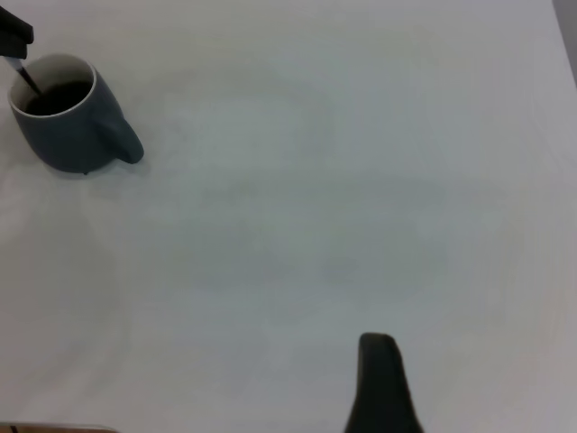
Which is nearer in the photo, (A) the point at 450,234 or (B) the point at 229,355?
(B) the point at 229,355

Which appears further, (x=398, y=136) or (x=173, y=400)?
(x=398, y=136)

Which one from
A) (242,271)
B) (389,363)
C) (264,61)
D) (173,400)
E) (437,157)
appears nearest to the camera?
(389,363)

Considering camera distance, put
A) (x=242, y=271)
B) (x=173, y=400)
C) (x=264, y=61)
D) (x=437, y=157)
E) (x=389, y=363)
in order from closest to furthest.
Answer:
(x=389, y=363) → (x=173, y=400) → (x=242, y=271) → (x=437, y=157) → (x=264, y=61)

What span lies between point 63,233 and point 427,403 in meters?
0.367

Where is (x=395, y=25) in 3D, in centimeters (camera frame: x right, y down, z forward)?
(13.7, -24.0, 67.7)

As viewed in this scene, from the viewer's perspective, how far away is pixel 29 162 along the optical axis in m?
0.571

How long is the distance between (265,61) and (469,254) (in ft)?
1.046

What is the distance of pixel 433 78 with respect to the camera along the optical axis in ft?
2.085

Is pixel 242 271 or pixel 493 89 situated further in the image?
pixel 493 89

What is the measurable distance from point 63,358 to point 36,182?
0.189 metres

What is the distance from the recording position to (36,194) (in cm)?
55.3

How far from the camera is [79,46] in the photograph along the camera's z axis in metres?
0.653

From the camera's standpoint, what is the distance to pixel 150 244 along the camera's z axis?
52.7cm

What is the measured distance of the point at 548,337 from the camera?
1.596 feet

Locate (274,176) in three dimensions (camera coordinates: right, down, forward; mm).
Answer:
(-9, -46, 566)

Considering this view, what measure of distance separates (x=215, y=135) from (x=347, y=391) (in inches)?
11.69

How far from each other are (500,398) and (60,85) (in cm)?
49.9

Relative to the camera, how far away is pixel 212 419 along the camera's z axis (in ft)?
1.477

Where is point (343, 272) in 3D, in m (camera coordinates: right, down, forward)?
(0.057, 0.049, 0.514)

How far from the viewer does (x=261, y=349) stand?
0.478 m

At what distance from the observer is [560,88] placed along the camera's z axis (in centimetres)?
63.0

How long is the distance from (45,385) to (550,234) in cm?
48.0
